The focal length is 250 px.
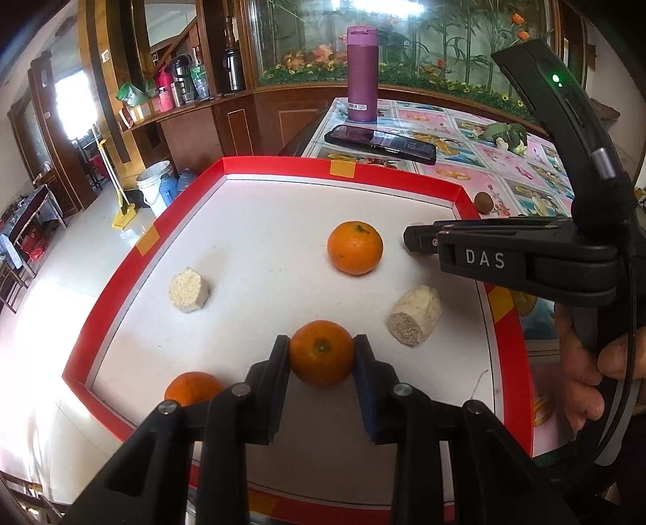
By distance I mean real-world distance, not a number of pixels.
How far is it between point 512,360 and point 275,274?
6.29 inches

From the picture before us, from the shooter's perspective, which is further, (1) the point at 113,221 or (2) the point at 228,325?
(1) the point at 113,221

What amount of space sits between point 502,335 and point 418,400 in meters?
0.09

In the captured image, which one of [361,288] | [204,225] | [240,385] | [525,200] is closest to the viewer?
[240,385]

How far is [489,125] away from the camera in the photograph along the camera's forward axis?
0.39 meters

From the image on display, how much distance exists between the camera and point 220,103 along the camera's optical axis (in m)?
1.03

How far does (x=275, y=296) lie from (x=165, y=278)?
0.314 ft

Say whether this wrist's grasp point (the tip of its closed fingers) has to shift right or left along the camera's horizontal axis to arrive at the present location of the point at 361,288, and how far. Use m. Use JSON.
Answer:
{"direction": "right", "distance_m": 0.027}

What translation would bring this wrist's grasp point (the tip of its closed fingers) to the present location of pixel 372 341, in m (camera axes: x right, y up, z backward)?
(0.030, 0.000, -0.002)

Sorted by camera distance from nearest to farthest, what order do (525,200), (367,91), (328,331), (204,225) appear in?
(328,331)
(204,225)
(525,200)
(367,91)

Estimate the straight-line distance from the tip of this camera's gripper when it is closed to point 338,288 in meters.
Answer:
0.04

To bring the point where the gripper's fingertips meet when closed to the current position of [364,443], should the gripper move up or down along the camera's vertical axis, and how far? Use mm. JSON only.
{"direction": "down", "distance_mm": 44}

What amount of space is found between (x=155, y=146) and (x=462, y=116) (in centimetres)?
203.3

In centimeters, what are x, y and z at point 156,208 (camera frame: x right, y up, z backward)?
(-119.0, 51.5, -148.3)

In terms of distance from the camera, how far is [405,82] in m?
0.96

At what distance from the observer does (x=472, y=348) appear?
0.410 feet

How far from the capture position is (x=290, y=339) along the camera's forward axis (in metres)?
0.11

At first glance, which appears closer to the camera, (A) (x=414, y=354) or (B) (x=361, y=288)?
(A) (x=414, y=354)

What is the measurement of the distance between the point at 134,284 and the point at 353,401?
175 mm

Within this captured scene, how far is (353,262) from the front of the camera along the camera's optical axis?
14.7 centimetres

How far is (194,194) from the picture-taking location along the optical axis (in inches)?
8.32

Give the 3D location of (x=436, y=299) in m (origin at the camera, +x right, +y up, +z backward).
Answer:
(0.063, -0.011, -0.123)

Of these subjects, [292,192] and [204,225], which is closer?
[204,225]

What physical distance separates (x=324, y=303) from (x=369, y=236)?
4.9 cm

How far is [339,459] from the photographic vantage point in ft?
0.31

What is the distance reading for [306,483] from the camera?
0.09 metres

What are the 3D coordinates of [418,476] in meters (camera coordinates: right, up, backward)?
(0.023, -0.047, -0.041)
